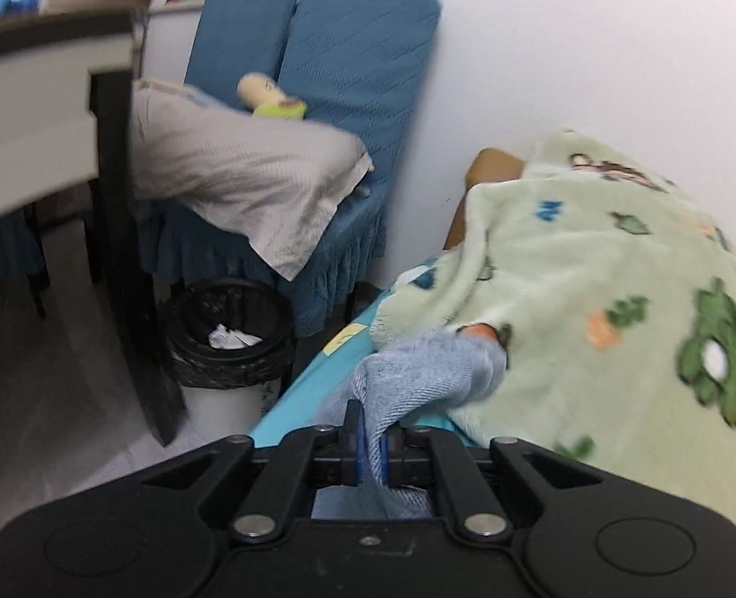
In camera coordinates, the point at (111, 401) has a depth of 68.2 cm.
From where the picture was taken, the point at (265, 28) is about 73.4 cm away.
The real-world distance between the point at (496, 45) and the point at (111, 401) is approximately 111.0 cm.
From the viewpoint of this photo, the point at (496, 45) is 66.8 cm away.
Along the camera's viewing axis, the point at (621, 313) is 33.1 cm out.
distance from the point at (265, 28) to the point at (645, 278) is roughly 90.4 cm
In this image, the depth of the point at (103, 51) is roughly 25.1 cm.
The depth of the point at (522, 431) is 31.6 cm.
